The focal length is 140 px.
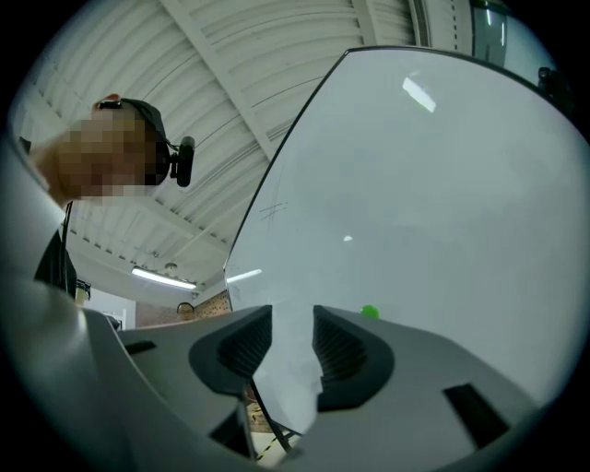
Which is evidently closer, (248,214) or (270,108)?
(248,214)

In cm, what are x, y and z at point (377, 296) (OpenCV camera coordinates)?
(12.1, 9.0, 17.7)

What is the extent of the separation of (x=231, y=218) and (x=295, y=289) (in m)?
2.090

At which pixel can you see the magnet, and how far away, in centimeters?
[369, 312], 18.2 centimeters

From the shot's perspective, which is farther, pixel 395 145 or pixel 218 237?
pixel 218 237

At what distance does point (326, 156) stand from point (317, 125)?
0.110 m

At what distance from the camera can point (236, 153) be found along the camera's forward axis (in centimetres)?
136.0

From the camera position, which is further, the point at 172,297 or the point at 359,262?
the point at 172,297

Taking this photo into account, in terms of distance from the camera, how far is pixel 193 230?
5.904 ft

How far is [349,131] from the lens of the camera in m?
0.229

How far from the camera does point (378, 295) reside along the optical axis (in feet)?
0.579

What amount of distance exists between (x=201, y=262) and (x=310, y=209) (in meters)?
3.071

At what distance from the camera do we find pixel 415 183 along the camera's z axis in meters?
0.149

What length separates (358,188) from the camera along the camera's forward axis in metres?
0.216

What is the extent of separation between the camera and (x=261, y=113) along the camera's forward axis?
3.693 ft

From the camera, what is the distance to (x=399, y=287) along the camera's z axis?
156 millimetres

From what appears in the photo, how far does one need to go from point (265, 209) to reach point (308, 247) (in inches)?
8.85

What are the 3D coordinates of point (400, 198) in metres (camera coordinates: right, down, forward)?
(0.148, -0.051, 0.165)
